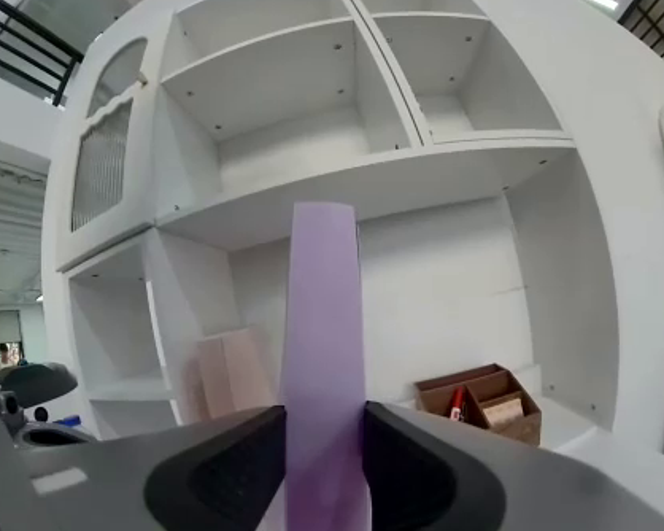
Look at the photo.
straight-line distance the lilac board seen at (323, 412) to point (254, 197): 30 centimeters
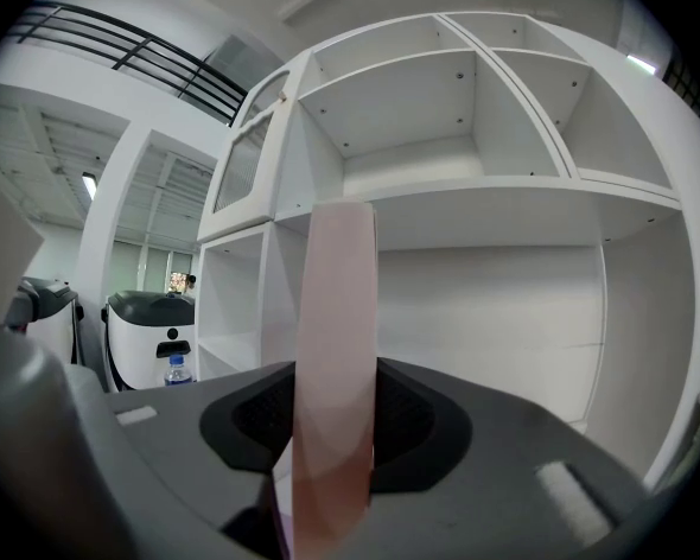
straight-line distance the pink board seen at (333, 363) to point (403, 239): 31 centimeters
